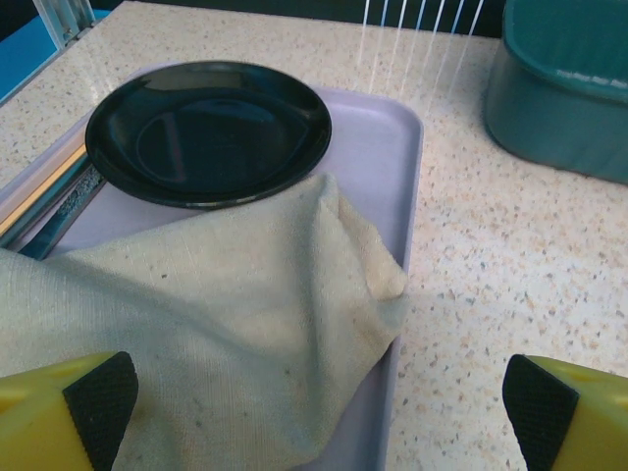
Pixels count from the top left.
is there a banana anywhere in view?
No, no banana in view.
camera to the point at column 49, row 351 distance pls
roughly 0.121m
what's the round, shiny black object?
It's a black plate.
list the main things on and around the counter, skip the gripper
plate, cloth, tray, utensils, green plastic tub, white wire rack
